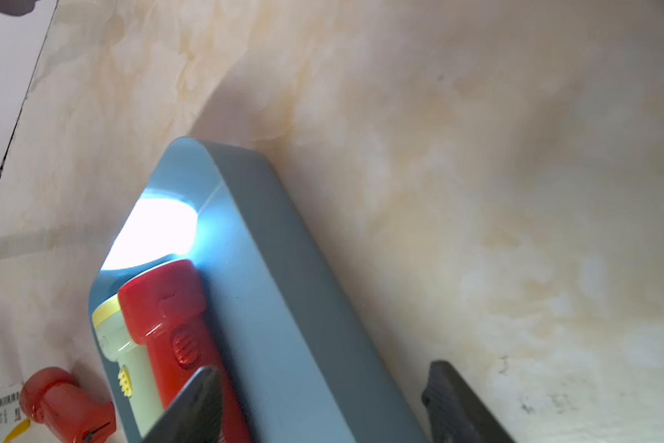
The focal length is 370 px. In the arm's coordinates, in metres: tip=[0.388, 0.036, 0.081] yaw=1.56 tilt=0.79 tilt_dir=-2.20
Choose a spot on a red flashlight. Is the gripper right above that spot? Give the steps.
Red flashlight: at (161, 299)
Spot straight below the gripper: (437, 306)
Offset right in the picture ≈ -0.147 m
Offset up in the picture ≈ -0.022 m
Picture right, in the arm's axes = (cos(yaw), sin(yaw)) = (cos(1.56), sin(1.56)) = (0.011, 1.000)
Picture up, in the arm's axes = (-sin(yaw), cos(yaw)) = (-1.000, 0.011)
Move = offset right × picture right + offset up × picture up = -0.147 × (0.011, 1.000) + (-0.022) × (-1.000, 0.011) = (0.020, -0.147) m
Goal = tip + move = (0.388, 0.036) + (0.020, -0.147) = (0.408, -0.111) m
Length of the move = √(0.020² + (-0.147)²) = 0.148 m
Lined up (within 0.02 m)? 0.148 ≥ 0.02, so no
